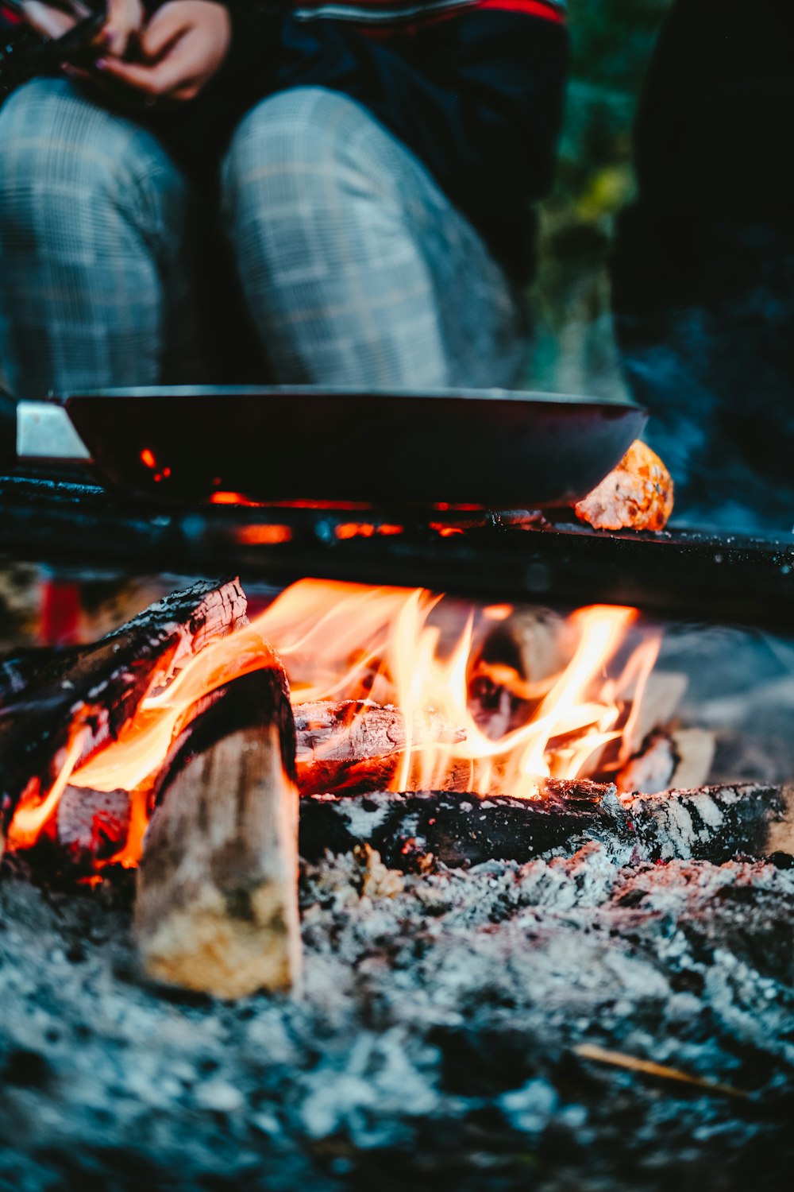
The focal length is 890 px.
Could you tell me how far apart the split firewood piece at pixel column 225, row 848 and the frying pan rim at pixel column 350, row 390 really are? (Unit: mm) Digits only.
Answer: 219
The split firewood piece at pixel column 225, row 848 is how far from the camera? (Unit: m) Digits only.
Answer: 0.381
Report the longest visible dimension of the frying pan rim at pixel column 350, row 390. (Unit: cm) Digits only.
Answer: 29.3
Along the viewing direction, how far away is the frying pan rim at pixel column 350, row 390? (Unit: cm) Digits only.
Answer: 42.9
